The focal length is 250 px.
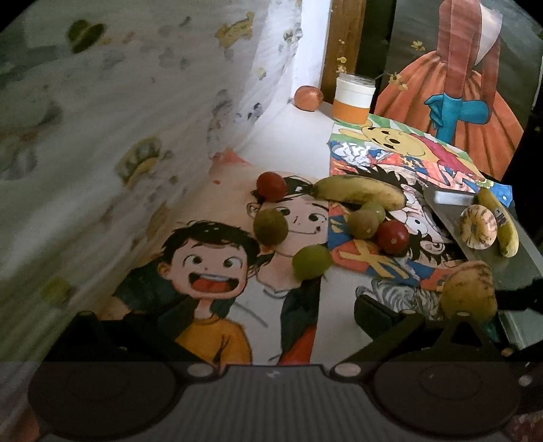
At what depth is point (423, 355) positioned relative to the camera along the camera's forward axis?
0.056 meters

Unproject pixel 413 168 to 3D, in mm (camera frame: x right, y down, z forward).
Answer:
(224, -107, 349)

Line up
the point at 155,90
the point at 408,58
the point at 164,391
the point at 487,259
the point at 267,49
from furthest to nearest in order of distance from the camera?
the point at 408,58, the point at 267,49, the point at 487,259, the point at 155,90, the point at 164,391

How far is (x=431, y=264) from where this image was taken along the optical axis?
0.692 ft

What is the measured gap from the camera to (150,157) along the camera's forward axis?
125mm

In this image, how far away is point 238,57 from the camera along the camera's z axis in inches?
7.09

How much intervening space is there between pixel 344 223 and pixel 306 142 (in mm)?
193

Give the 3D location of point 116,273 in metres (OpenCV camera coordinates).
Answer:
(-0.091, 0.022, 0.125)

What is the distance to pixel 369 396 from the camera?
4.5cm

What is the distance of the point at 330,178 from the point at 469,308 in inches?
7.13

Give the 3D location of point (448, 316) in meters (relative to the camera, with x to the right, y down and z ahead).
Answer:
(0.133, 0.062, 0.151)

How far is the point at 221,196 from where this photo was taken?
24.2 centimetres

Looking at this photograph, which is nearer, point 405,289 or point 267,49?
point 405,289

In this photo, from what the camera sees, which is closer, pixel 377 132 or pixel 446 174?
pixel 446 174

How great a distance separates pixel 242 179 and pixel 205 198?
5.5 centimetres

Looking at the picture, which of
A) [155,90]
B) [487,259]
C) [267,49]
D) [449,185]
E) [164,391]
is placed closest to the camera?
[164,391]

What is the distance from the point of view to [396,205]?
24.8 centimetres

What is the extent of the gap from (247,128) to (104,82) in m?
0.215

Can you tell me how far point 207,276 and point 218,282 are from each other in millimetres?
10

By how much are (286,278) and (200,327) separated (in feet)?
0.242

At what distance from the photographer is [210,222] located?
0.217 meters

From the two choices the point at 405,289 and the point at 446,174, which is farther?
the point at 446,174

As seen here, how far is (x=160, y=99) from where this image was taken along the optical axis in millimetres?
115
